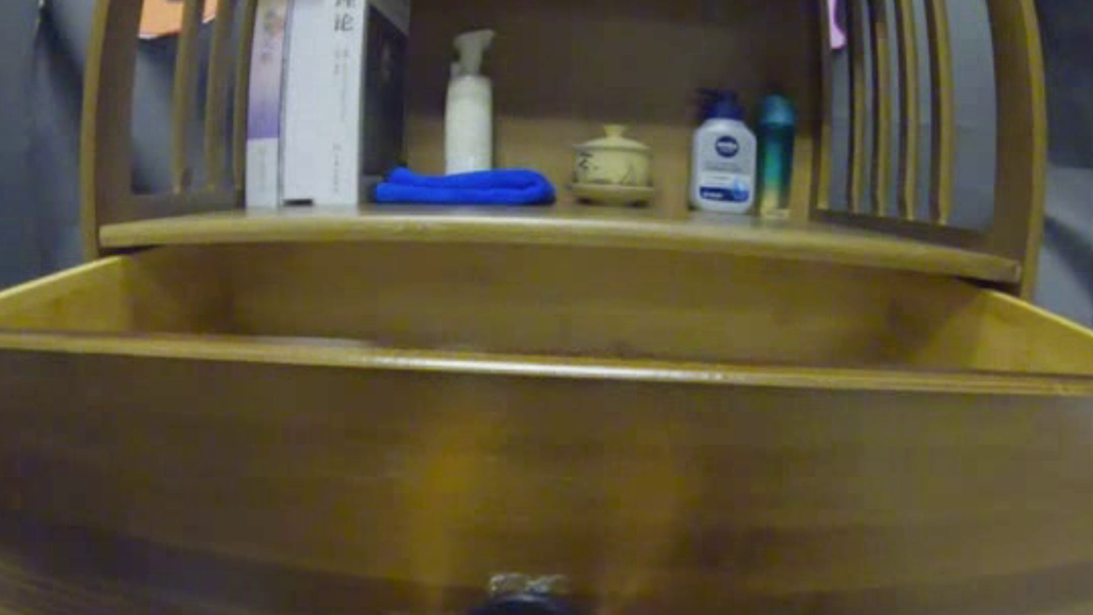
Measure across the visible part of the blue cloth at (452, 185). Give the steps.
True size ≈ 14.1 cm
Endpoints: (376, 185), (552, 185)
Size in the image = 552 - 376 = 176 px
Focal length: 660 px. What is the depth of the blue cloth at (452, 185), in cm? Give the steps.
Distance from the camera = focal length × true size / size in the image = 660 × 14.1 / 176 = 52.9 cm
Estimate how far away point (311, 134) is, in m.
0.47
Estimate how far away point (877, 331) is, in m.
0.40
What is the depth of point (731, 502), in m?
0.13
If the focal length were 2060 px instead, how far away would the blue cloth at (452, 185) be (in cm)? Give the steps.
Distance from the camera = focal length × true size / size in the image = 2060 × 14.1 / 176 = 165.0 cm
